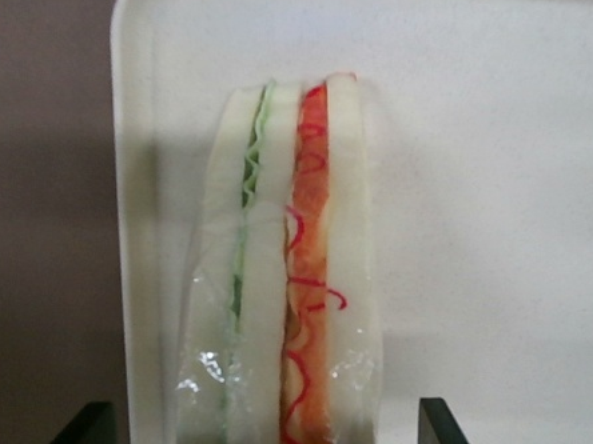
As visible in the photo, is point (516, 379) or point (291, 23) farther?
point (516, 379)

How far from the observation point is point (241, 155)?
16.7cm

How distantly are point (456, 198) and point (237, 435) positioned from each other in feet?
0.402

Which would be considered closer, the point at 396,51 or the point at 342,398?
the point at 342,398

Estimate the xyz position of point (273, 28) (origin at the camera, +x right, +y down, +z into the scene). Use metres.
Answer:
(-0.008, -0.069, 0.189)

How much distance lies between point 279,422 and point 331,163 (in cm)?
7.7

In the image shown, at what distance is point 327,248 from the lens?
0.142 m

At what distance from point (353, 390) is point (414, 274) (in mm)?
88

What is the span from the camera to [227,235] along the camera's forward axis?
0.146 m

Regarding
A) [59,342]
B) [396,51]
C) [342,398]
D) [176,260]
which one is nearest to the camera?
[342,398]

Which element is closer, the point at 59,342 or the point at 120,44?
the point at 120,44

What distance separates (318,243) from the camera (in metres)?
0.143

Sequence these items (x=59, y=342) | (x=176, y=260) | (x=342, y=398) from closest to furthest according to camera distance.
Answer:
1. (x=342, y=398)
2. (x=176, y=260)
3. (x=59, y=342)

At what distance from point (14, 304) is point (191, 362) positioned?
5.47 inches

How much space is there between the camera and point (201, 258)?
0.472 feet

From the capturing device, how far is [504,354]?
213 millimetres

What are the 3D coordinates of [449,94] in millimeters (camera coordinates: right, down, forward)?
(57, -47, 189)

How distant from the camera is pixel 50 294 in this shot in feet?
0.749

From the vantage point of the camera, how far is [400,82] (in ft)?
0.622

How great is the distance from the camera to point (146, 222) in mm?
210

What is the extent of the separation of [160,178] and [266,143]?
5.8 cm

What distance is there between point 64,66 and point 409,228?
0.145 meters

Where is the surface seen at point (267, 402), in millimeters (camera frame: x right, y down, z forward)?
(-7, 44, 125)
